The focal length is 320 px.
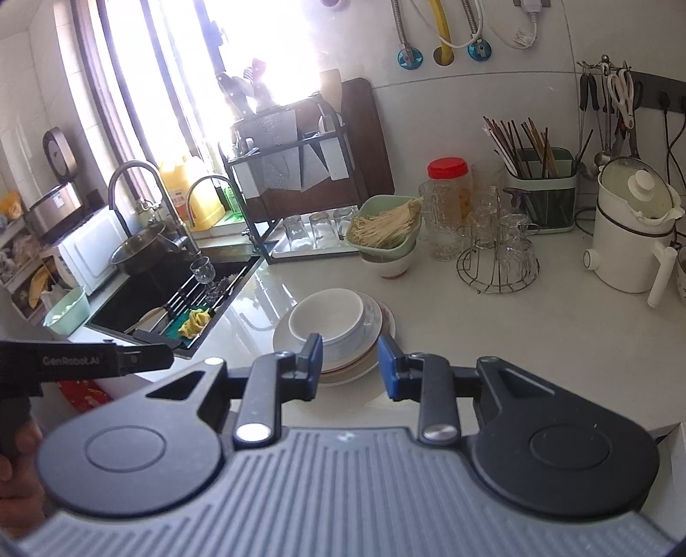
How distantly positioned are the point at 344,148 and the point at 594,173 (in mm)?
568

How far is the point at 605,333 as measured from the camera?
0.377 m

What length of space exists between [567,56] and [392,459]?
802 mm

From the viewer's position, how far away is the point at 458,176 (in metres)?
0.639

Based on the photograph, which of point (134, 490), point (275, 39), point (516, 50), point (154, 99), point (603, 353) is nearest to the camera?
point (134, 490)

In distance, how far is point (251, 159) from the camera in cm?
67.2

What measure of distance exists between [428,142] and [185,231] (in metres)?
0.818

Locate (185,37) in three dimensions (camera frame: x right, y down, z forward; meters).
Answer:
(-0.545, -0.763, 0.766)

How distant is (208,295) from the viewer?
2.987ft

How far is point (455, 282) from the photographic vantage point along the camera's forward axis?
58.7 centimetres

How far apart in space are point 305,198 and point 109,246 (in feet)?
3.199

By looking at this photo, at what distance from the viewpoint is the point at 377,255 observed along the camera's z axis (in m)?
0.596

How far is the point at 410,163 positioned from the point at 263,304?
485 mm

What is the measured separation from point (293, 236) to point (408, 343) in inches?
18.71

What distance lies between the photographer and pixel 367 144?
0.686 metres

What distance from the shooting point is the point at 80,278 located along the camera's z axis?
941 millimetres

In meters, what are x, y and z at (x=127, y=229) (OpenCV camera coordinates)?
(-0.998, -0.148, 1.185)

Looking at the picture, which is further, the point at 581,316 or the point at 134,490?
the point at 581,316

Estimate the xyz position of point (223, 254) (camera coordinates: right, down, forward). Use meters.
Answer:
(-0.404, -0.027, 0.981)

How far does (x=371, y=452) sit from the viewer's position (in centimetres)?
5.0

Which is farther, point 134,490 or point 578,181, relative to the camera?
point 578,181

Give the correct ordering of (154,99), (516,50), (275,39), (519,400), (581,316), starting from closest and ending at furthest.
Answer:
1. (519,400)
2. (581,316)
3. (516,50)
4. (275,39)
5. (154,99)

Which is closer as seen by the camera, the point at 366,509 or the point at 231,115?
the point at 366,509
